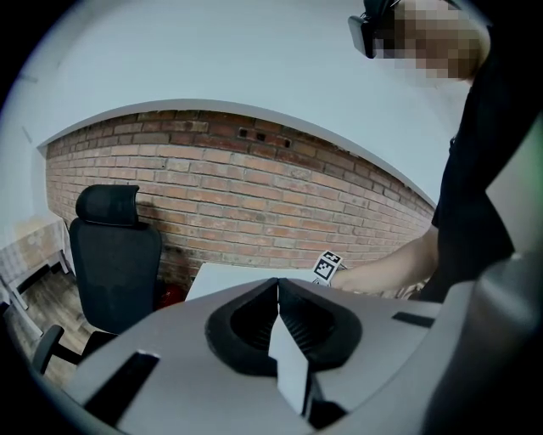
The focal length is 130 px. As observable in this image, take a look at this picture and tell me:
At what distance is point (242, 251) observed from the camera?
2.033 ft

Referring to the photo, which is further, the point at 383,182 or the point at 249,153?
the point at 383,182

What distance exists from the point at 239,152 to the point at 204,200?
25.7 cm

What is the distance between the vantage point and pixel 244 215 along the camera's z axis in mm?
574

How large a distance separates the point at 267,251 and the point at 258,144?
50.9cm

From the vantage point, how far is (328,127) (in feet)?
1.277

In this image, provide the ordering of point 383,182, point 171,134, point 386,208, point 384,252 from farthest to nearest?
point 384,252, point 386,208, point 383,182, point 171,134

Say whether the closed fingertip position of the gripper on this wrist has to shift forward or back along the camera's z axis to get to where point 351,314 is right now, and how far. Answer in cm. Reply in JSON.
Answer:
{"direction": "back", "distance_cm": 6.0}

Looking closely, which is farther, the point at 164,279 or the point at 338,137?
the point at 164,279

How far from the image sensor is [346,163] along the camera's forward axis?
0.587 metres

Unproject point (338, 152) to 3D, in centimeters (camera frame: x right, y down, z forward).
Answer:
(32.7, -32.4, 56.4)

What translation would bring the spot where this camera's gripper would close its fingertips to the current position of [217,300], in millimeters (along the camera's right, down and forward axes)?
(-43, -1, -41)

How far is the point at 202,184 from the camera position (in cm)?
50.4

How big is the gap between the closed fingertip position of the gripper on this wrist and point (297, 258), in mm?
622

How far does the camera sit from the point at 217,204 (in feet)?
1.766

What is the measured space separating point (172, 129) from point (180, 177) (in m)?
0.224

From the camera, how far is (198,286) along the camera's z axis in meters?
0.442

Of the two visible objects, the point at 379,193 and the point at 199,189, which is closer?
the point at 199,189

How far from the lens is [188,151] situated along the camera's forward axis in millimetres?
454

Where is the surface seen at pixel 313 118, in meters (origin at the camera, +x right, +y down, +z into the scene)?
(0.142, -0.345, 0.373)

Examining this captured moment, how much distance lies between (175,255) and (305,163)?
2.624 ft

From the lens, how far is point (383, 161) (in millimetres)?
474

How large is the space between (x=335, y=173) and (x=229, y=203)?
536 millimetres

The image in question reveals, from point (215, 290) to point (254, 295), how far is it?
49.5cm

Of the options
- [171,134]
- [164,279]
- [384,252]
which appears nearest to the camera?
[171,134]

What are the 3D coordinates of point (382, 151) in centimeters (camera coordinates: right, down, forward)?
(51.2, -30.6, 45.3)

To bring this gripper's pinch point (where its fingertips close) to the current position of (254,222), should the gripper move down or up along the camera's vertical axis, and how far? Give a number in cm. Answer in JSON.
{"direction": "up", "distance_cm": 2.9}
